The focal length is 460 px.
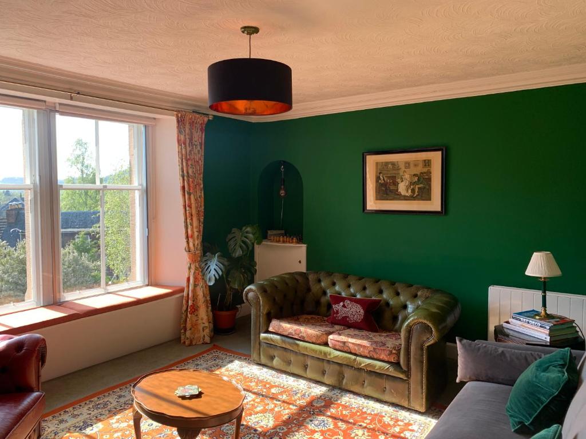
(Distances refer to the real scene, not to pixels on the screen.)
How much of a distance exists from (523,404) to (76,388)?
3.37 meters

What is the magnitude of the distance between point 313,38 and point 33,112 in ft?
9.05

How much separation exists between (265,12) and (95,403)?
3.09m

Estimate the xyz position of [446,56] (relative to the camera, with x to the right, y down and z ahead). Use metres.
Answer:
(1.14, -1.21, 3.39)

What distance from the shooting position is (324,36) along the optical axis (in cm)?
291

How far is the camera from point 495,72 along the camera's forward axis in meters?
3.88

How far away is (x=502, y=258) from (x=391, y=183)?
4.23 feet

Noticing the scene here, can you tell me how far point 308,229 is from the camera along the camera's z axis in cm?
548

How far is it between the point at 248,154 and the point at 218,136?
564 millimetres

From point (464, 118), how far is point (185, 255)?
10.7 feet

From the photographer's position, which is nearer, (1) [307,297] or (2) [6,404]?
(2) [6,404]

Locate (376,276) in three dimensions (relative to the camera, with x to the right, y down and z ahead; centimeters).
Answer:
(90, 62, 495)

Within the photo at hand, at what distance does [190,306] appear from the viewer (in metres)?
4.95

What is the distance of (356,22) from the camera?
8.75 ft

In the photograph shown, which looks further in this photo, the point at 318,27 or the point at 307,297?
the point at 307,297

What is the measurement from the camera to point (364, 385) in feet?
12.0

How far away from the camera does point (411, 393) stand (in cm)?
344

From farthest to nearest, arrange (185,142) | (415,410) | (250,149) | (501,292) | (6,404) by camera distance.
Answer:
(250,149)
(185,142)
(501,292)
(415,410)
(6,404)

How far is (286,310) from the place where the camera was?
4.49 m

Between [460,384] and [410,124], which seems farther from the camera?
[410,124]

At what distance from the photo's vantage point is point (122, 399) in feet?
11.8

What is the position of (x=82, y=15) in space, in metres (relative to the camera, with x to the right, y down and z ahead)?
(-1.17, -1.13, 2.54)

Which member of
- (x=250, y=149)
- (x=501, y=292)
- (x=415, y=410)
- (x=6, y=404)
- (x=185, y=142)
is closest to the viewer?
(x=6, y=404)
